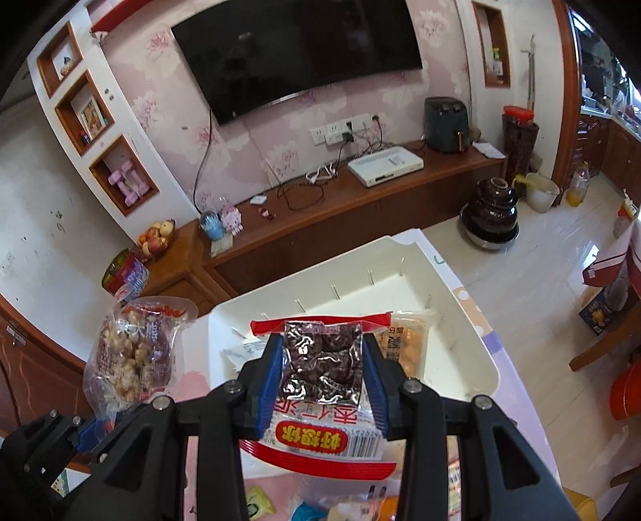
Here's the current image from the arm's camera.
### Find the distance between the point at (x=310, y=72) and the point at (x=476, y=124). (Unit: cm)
105.8

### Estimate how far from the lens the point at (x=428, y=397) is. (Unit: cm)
6.9

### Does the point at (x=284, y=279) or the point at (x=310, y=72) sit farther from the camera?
point at (x=310, y=72)

